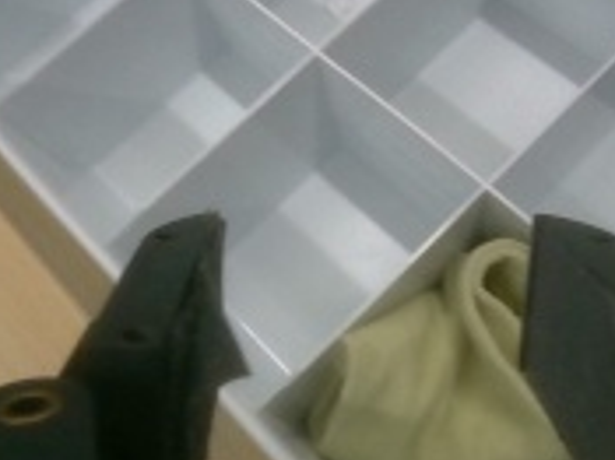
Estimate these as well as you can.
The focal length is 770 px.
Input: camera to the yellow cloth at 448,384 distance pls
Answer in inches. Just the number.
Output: 7.0
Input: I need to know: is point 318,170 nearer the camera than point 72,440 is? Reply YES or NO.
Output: NO.
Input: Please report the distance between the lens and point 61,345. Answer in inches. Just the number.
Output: 10.1
